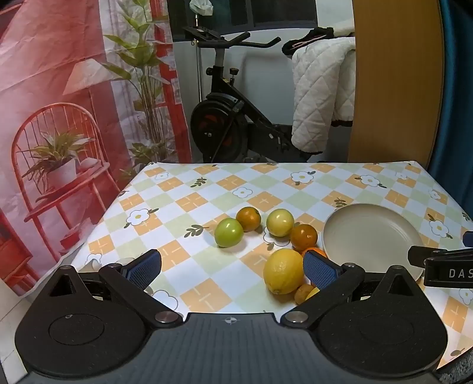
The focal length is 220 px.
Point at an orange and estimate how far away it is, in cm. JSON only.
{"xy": [248, 216], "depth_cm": 37.2}
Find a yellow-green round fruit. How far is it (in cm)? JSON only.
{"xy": [280, 221], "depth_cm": 35.2}
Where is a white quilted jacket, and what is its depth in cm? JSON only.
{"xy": [324, 66], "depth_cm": 68.9}
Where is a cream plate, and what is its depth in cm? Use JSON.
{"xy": [372, 236], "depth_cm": 33.2}
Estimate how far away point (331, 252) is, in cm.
31.8
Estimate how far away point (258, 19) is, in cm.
116.3
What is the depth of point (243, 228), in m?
0.379
